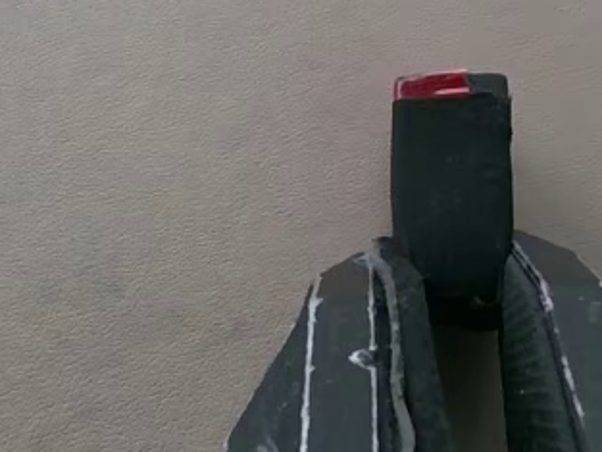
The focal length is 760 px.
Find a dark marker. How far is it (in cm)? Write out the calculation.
Pixel: (451, 175)
Opposite edges: (451, 74), (451, 322)
Apparent size = 322 − 74 = 248 px
Actual size ≈ 3.2 cm
Depth = focal length × actual size / apparent size = 760 × 3.2 / 248 = 9.8 cm
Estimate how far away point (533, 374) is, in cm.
7.3
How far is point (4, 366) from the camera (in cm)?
10.2
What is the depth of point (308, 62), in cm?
12.2
